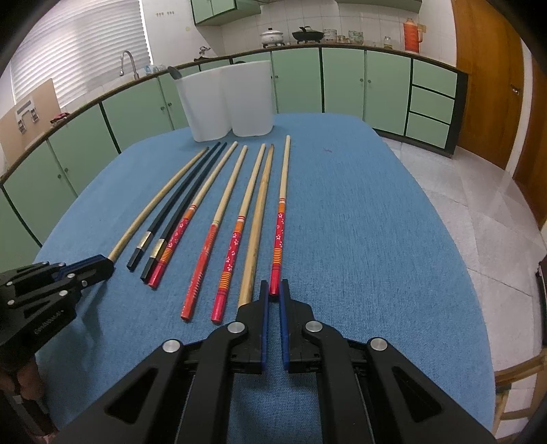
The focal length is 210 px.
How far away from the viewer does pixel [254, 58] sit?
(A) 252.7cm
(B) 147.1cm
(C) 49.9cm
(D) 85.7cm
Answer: (B) 147.1cm
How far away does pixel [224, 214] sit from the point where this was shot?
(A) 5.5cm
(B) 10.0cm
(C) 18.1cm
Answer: (C) 18.1cm
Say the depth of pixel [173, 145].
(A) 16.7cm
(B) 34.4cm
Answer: (B) 34.4cm
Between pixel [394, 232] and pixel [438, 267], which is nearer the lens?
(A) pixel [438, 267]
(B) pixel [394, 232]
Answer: (A) pixel [438, 267]
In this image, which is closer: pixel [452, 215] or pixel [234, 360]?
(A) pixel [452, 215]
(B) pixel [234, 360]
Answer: (B) pixel [234, 360]
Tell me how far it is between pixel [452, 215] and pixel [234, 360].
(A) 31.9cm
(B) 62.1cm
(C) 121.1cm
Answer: (C) 121.1cm
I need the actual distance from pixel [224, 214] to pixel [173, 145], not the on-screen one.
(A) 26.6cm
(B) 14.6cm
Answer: (A) 26.6cm
